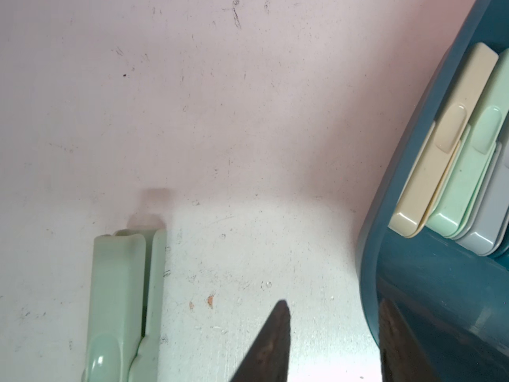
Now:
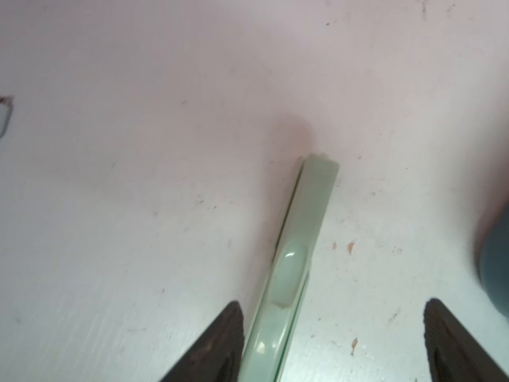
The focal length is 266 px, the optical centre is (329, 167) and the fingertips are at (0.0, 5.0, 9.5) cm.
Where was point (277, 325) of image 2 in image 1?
out of view
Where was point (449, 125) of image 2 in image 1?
[296, 130]
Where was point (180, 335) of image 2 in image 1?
out of view
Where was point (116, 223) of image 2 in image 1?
out of view
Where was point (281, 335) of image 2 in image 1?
out of view
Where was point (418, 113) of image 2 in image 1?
[255, 131]
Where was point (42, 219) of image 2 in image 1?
out of view
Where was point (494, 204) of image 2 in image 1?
[370, 196]
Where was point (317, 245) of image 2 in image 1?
[170, 312]
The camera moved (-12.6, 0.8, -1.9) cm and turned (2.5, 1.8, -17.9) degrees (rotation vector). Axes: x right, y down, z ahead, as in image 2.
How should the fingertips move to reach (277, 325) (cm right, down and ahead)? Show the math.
Same point in image 1: out of view, so can't triangulate
Estimated depth ≈ 14.6 cm
Right of the camera ≈ -2.9 cm
Down from the camera ≈ 8.1 cm
Offset = (right, down, depth) − fingertips = (-2.9, 8.1, 14.6) − (0.0, 5.0, 9.5) = (-2.9, 3.1, 5.1) cm
Between the fingers? no
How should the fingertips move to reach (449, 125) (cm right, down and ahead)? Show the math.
Same point in image 1: (296, 130)
Lens distortion: small
Corrected for the turn = (296, 130) rotated by (-2.5, -1.8, 17.9) degrees = (299, 132)
Parallax in x = 299 − 449 = -150 px
Pixels from centre = 299 − 329 = -30 px
Depth = (focal length × move right − pixels from centre × move ahead) ÷ parallax = (266 × (-12.6) − (-30) × (-1.9)) ÷ (-150) = (-3351.6 − 57) ÷ (-150) = -3408.6 ÷ (-150) = 22.7 cm
Right of the camera ≈ 10.2 cm
Down from the camera ≈ -3.4 cm
Offset = (right, down, depth) − fingertips = (10.2, -3.4, 22.7) − (0.0, 5.0, 9.5) = (10.2, -8.4, 13.2) cm
Between the fingers? no
